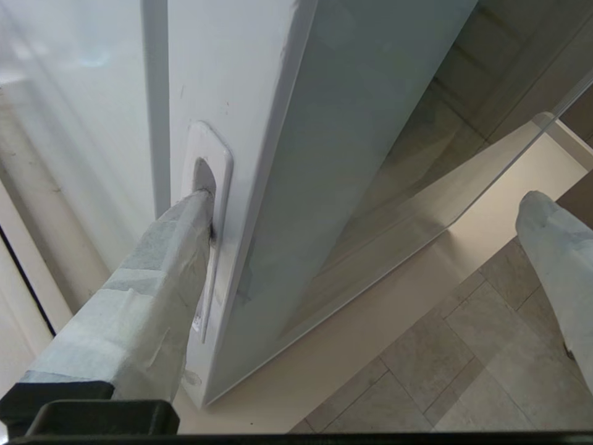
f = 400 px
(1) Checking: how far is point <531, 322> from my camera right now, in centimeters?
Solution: Approximately 156.0cm
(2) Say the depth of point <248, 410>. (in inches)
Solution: Approximately 13.9in
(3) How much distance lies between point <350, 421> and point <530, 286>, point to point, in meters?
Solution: Approximately 1.004m
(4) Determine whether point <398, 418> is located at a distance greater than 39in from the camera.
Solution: Yes
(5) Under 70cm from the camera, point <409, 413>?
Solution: No
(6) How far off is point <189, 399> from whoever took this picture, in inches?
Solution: Approximately 13.2in
